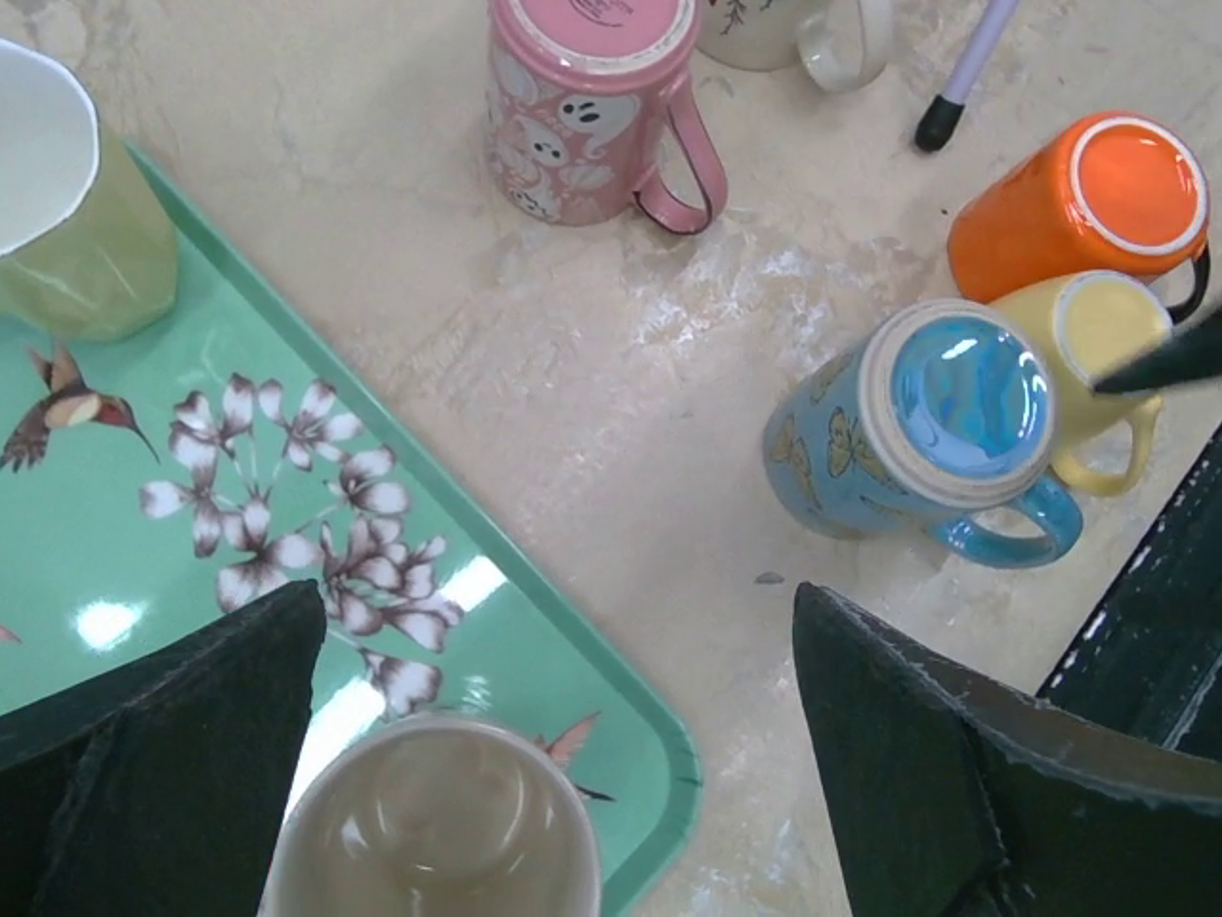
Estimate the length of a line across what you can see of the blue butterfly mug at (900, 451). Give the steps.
Real size ≈ 12.8 cm
Endpoints: (771, 481), (1054, 417)
Size in pixels = √((1054 - 771)² + (481 - 417)²) = 290 px
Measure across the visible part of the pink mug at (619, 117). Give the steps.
Real size ≈ 9.4 cm
Endpoints: (489, 117), (699, 117)
Size in pixels = 699 - 489 = 210 px
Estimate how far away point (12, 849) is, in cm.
6.8
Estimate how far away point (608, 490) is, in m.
0.401
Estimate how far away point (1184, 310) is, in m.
0.452
